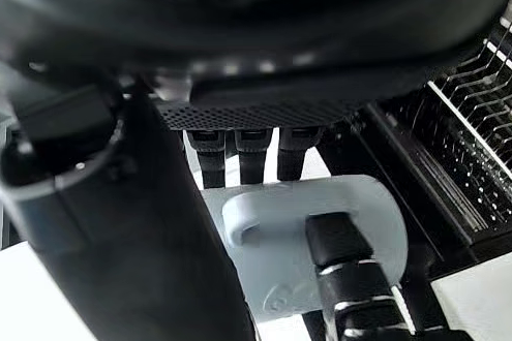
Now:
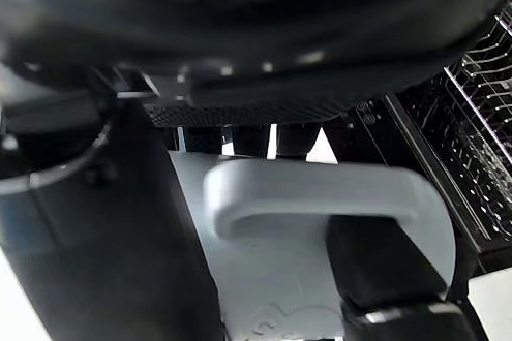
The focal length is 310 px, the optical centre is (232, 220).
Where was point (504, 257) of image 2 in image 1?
[495, 246]
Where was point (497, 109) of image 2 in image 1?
[476, 107]
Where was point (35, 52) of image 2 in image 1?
on the gripper
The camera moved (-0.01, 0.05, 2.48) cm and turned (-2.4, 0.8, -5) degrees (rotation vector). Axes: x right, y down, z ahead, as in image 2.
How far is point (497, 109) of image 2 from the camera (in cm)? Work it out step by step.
Match in image 1: (476, 107)
Lens distortion: small
Corrected for the turn = (476, 107) rotated by (2.4, -0.8, 5) degrees = (482, 115)
Shift in x = 482 − 497 = -15 px
Pixels from centre = 482 − 232 = 250 px
Depth = (focal length × move right − pixels from centre × move ahead) / shift = (310 × (-0.01) − 250 × 2.48) / (-15) = (-3.1 − 620) / (-15) = -623.1 / (-15) = 41.5 cm
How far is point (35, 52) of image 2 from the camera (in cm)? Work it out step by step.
Match in image 1: it moves with the camera, so can't triangulate
Depth by eye ≈ 4.4 cm
